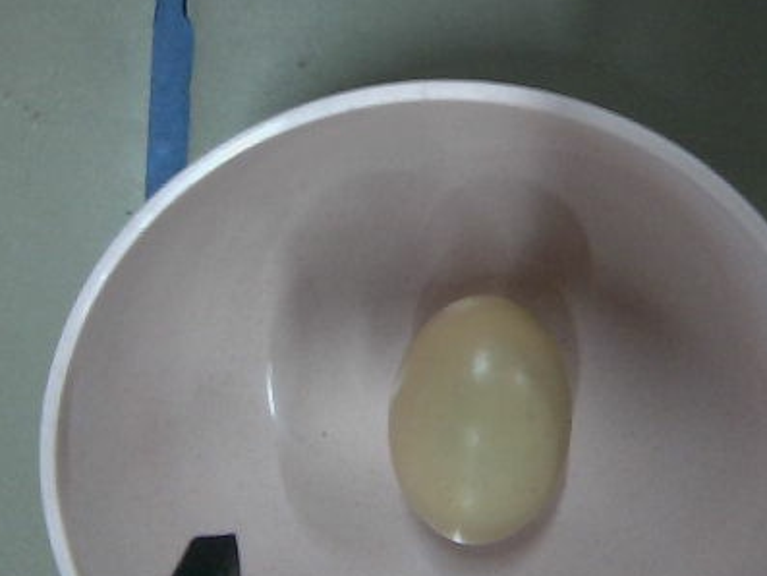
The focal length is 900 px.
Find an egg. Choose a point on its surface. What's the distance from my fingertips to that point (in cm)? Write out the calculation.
Where the fingertips would meet: at (507, 555), depth: about 16.0 cm
Egg: at (482, 399), depth: about 19.5 cm
Ahead = object depth - fingertip depth = 19.5 - 16.0 = 3.5 cm
Right of the fingertips: about -0.3 cm
Down from the fingertips: about -2.1 cm
Total distance = sqrt(ahead^2 + right^2 + down^2) = sqrt(3.5^2 + (-0.3)^2 + (-2.1)^2) = 4.1 cm
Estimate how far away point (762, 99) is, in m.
0.218
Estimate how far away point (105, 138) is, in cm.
22.1
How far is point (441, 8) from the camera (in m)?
0.214
